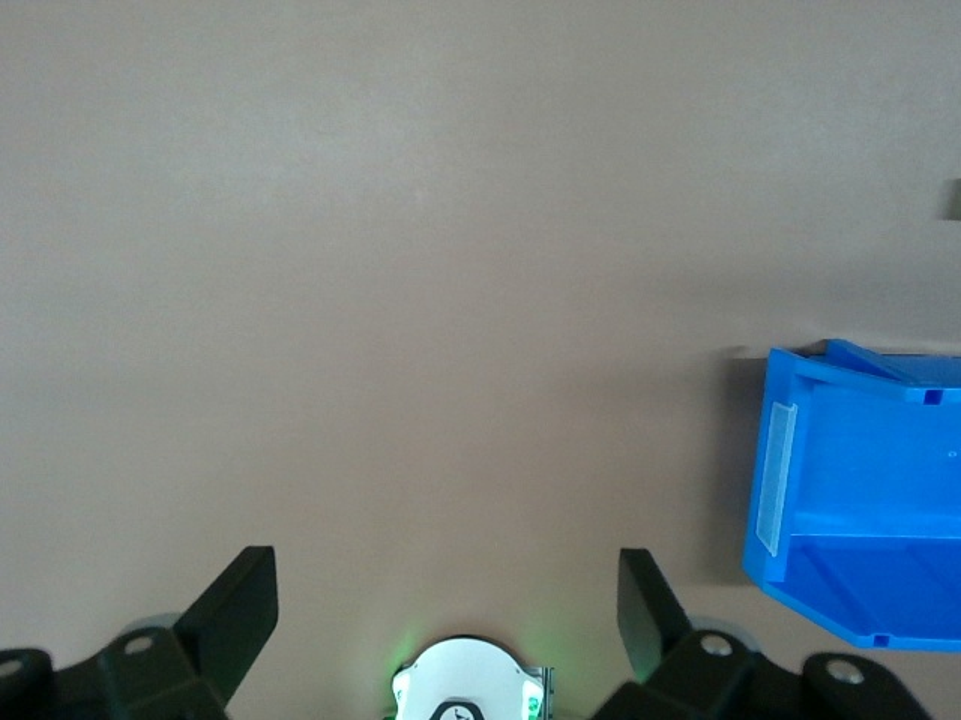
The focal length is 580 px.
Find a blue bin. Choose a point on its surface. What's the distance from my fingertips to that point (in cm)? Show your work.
Where the fingertips would meet: at (448, 586), depth ≈ 16.4 cm
Blue bin: at (852, 543), depth ≈ 63.0 cm
Ahead = object depth − fingertip depth = 63.0 − 16.4 = 46.6 cm
Right of the fingertips ≈ 41.1 cm
Down from the fingertips ≈ 13.2 cm
Straight-line distance = √(ahead² + right² + down²) = √(46.6² + 41.1² + 13.2²) = 63.5 cm
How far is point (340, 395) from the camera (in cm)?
63.8
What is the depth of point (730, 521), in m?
0.637
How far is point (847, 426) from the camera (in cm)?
60.0
